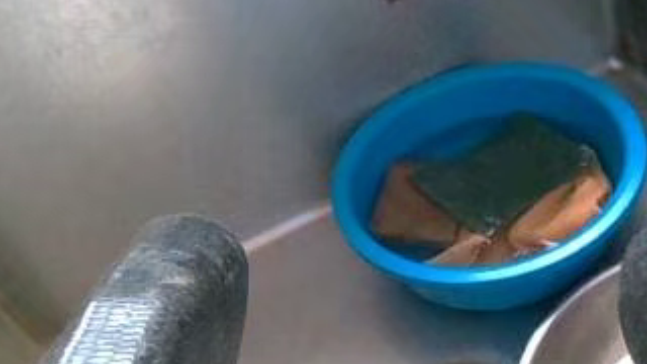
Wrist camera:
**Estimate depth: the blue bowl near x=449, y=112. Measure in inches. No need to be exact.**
Somewhere near 18in.

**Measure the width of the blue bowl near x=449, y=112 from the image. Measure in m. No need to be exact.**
About 0.15m.

